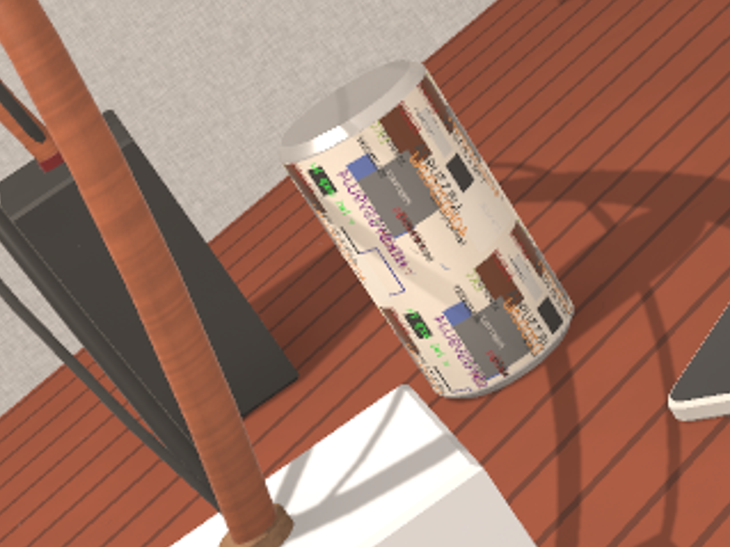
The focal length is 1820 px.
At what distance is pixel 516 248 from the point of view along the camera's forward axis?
0.701 meters

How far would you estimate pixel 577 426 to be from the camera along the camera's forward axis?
0.642m

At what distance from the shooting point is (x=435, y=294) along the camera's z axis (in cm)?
69.2

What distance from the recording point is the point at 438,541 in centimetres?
45.7

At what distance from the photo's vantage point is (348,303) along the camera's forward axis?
905 mm

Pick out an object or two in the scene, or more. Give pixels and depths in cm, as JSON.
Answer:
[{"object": "can", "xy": [426, 230], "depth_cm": 68.3}]
